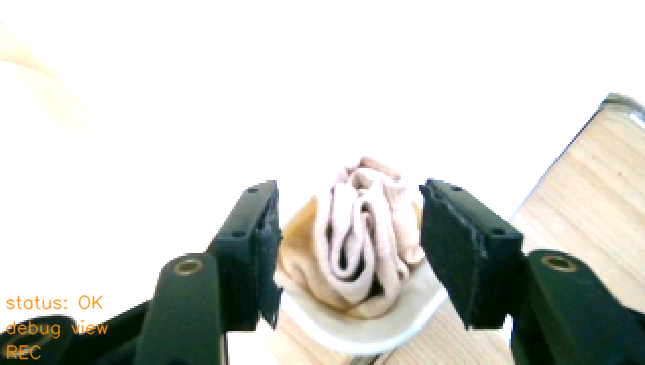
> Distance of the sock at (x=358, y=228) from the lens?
125 mm.
